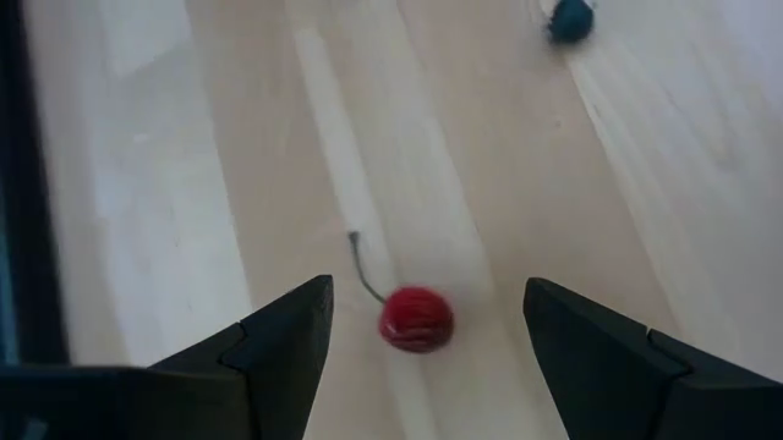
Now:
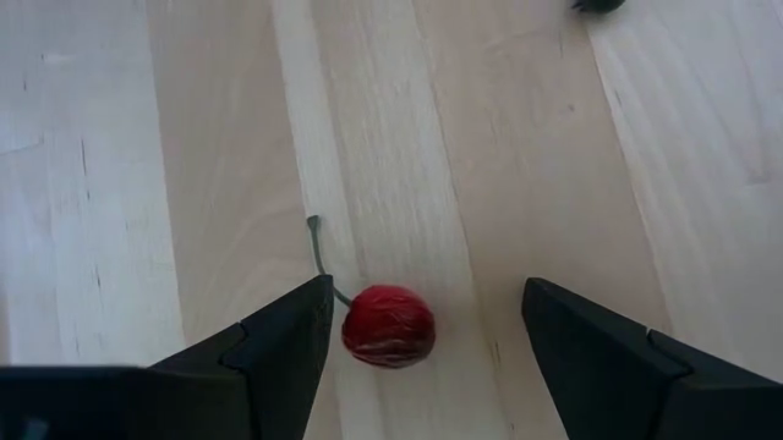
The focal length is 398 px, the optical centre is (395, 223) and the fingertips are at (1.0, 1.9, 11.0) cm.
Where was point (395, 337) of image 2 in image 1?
[422, 328]
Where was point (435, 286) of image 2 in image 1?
[457, 284]
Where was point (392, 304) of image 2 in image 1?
[415, 302]
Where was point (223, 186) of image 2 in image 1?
[278, 216]
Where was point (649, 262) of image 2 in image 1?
[644, 258]
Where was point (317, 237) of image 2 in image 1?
[357, 248]
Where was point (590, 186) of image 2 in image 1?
[582, 190]
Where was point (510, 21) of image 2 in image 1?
[498, 57]
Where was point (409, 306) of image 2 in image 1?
[429, 302]
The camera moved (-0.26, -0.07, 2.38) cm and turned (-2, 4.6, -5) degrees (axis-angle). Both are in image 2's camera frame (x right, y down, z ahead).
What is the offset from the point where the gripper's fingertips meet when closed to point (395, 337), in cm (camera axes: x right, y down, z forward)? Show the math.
Match in image 1: (422, 328)
Lens distortion: small
Without the rotation = (422, 328) rotated by (2, -4.6, 5) degrees = (381, 314)
Disparity in y = 314 - 337 = -23 px
Pixels from centre = 314 - 223 = 91 px
Depth = (focal length * move down - pixels from centre * move ahead) / disparity = (398 * (-0.07) - 91 * 2.38) / (-23) = (-27.86 - 216.58) / (-23) = -244.44 / (-23) = 10.6 cm
Right of the camera = (x - centre x) * depth / focal length = (395 - 395) * 10.6 / 398 = 0.0 cm
Down from the camera = (y - centre y) * depth / focal length = (337 - 223) * 10.6 / 398 = 3.0 cm
From the fingertips = (right, down, depth) - fingertips = (0.0, 3.0, 10.6) - (1.0, 1.9, 11.0) = (-1.0, 1.1, -0.4) cm
Is that point where the fingertips would close? maybe
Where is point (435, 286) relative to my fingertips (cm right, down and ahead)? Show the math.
Match in image 1: (457, 284)
Lens distortion: small
Without the rotation = (457, 284) rotated by (2, -4.6, 5) degrees = (420, 273)
Disparity in x = 420 - 435 = -15 px
Pixels from centre = 420 - 395 = 25 px
Depth = (focal length * move right - pixels from centre * move ahead) / disparity = (398 * (-0.26) - 25 * 2.38) / (-15) = (-103.48 - 59.5) / (-15) = -162.98 / (-15) = 10.9 cm
Right of the camera = (x - centre x) * depth / focal length = (435 - 395) * 10.9 / 398 = 1.1 cm
Down from the camera = (y - centre y) * depth / focal length = (286 - 223) * 10.9 / 398 = 1.7 cm
From the fingertips = (right, down, depth) - fingertips = (1.1, 1.7, 10.9) - (1.0, 1.9, 11.0) = (0.1, -0.2, -0.1) cm
Is that point where the fingertips would close? yes
